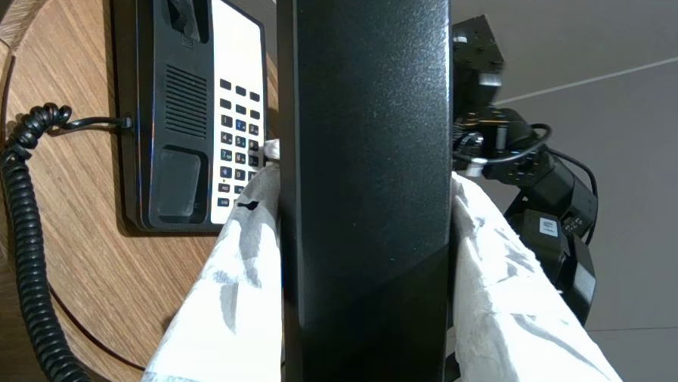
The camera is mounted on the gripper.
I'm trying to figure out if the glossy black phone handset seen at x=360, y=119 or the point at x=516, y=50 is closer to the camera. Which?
the glossy black phone handset seen at x=360, y=119
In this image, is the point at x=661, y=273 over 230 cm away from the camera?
nope
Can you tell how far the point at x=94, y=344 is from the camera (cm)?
approx. 32.7 cm
